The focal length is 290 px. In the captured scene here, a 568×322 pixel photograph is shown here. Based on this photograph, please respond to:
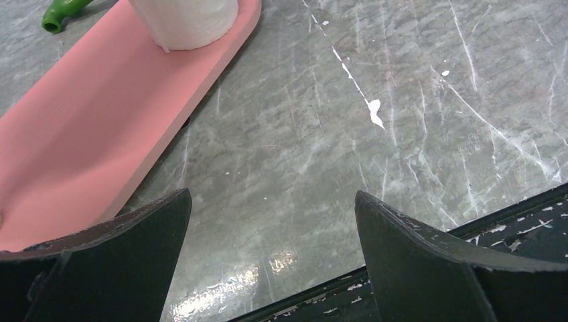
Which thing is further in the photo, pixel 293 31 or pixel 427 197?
pixel 293 31

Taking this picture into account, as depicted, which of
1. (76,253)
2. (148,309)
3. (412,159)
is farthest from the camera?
(412,159)

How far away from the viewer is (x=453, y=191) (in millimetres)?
236

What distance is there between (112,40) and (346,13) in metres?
0.272

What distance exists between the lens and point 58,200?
24.8 cm

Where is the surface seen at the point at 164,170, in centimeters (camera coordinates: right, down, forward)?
(-11.5, 0.8, 28.0)

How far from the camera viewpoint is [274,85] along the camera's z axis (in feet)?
1.001

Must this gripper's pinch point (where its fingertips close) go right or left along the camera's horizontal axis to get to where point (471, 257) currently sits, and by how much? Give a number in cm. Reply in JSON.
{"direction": "right", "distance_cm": 5.1}

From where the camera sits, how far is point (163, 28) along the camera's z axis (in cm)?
28.0

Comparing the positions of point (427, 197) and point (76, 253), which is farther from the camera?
point (427, 197)

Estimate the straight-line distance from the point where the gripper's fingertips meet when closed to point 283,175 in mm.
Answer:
113

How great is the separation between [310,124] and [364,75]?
79 millimetres

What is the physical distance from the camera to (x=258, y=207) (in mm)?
252

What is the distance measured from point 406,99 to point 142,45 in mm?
287

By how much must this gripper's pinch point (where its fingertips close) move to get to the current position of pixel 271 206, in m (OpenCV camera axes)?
(-0.004, 0.021, 0.102)

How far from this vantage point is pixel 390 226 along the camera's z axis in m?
0.100

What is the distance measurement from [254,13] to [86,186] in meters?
0.243

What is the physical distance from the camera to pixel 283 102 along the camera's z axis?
11.61 inches

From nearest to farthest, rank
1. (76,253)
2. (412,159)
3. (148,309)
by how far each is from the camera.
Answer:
(76,253) < (148,309) < (412,159)

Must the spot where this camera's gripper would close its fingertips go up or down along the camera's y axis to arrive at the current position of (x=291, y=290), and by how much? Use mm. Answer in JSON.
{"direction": "down", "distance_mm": 81}

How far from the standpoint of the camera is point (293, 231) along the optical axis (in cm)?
24.0

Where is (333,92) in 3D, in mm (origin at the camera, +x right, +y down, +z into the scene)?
(51, -70, 292)

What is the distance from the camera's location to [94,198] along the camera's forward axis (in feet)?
0.801

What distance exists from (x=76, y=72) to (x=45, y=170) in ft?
0.386

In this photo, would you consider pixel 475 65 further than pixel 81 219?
Yes

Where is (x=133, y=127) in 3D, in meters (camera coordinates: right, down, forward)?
(-0.141, -0.033, 0.271)

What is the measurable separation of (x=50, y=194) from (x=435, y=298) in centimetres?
30.2
